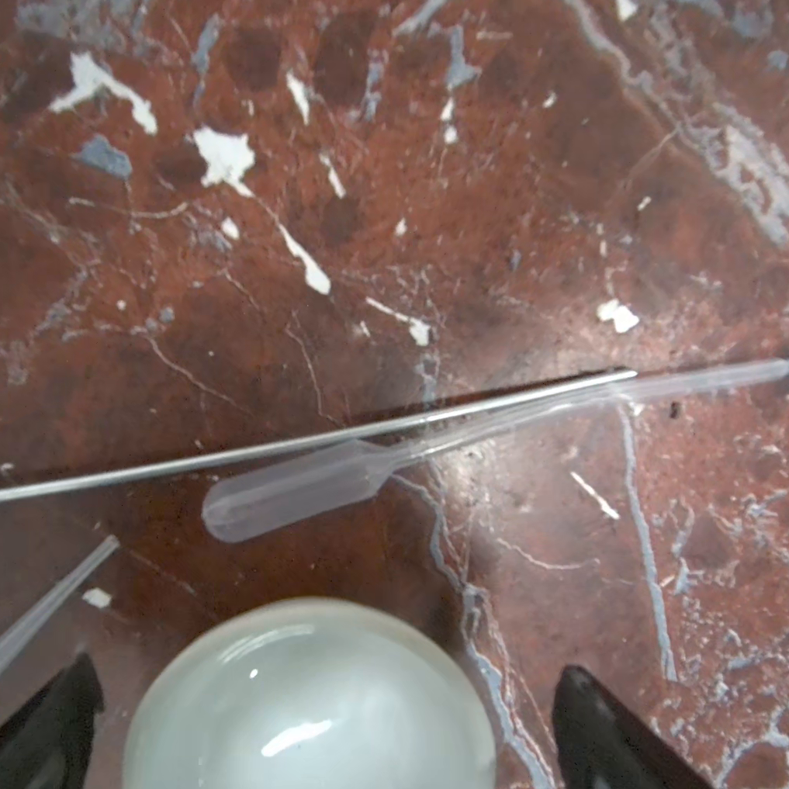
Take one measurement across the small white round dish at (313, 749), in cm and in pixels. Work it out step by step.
True size ≈ 6.3 cm
Opposite edges: (129, 733), (492, 733)
Apparent size = 492 - 129 = 363 px
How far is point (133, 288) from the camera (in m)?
0.10
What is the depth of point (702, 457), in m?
0.11
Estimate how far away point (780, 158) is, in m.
0.10
